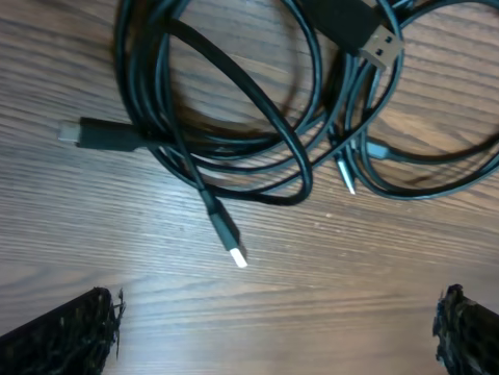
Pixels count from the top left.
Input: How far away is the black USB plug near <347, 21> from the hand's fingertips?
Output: 4.1 in
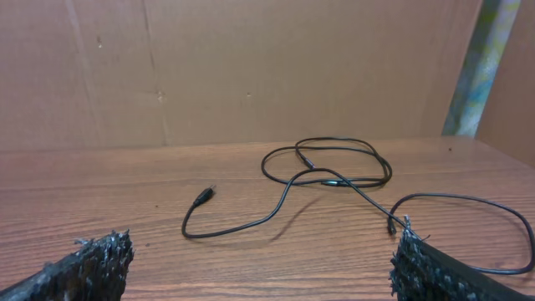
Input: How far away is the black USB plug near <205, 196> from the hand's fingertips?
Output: 13.9 in
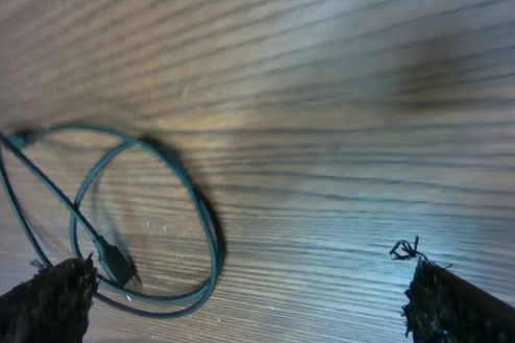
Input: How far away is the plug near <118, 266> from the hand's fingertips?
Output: 6.3 in
